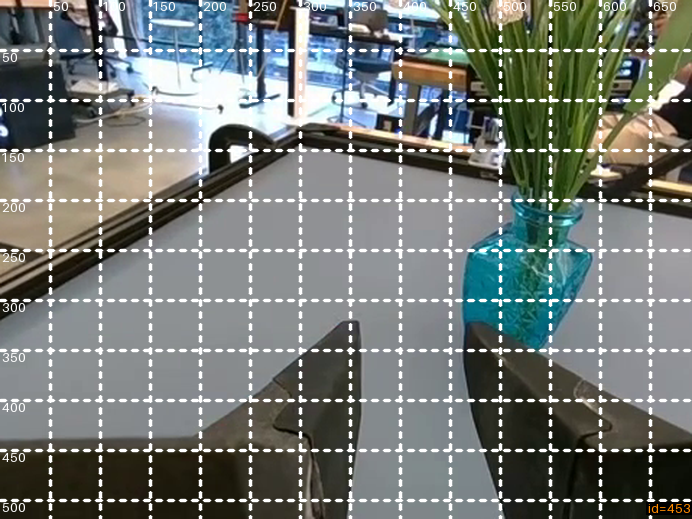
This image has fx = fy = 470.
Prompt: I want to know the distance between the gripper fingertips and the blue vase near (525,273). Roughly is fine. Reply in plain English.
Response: The Euclidean distance from the gripper fingertips to the blue vase near (525,273) is 210 mm.

